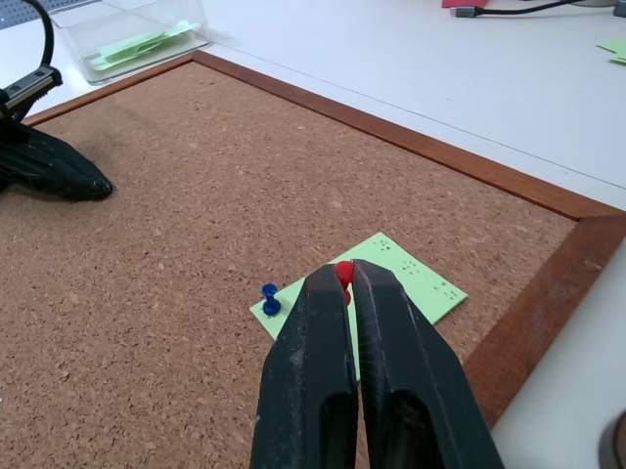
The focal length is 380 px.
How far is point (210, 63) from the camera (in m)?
0.365
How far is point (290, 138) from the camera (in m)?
0.255
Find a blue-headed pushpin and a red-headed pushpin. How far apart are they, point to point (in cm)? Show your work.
Blue-headed pushpin: pixel (271, 298), depth ≈ 15.2 cm
Red-headed pushpin: pixel (343, 270), depth ≈ 9.4 cm
Offset in the image plane ≈ 2.8 cm
Depth offset = 15.2 - 9.4 = 5.8 cm
Distance = √(offset in the image plane² + depth offset²) = √(2.8² + 5.8²) = 6.4 cm
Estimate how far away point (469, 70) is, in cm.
31.6
